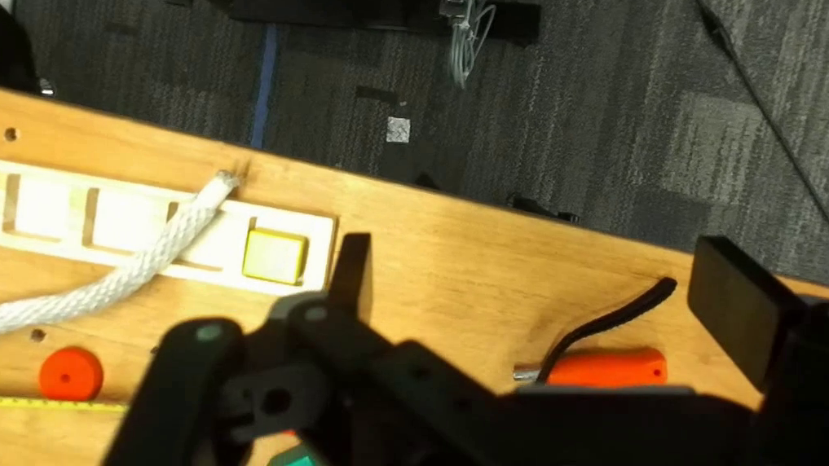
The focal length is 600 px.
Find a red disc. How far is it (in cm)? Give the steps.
Location: (70, 371)
Endpoints: (70, 347), (70, 400)
Span in the image = 400 - 347 = 53 px
True span ≈ 3.3 cm
Depth = focal length · true span / span in the image = 600 · 3.3 / 53 = 37.4 cm
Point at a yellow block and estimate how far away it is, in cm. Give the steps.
Location: (276, 248)
Endpoints: (245, 251), (303, 261)
Span in the image = √((303 - 245)² + (261 - 251)²) = 59 px
True span ≈ 3.6 cm
Depth = focal length · true span / span in the image = 600 · 3.6 / 59 = 36.6 cm
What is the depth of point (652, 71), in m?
1.231
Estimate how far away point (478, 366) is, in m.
0.386
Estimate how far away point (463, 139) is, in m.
1.273
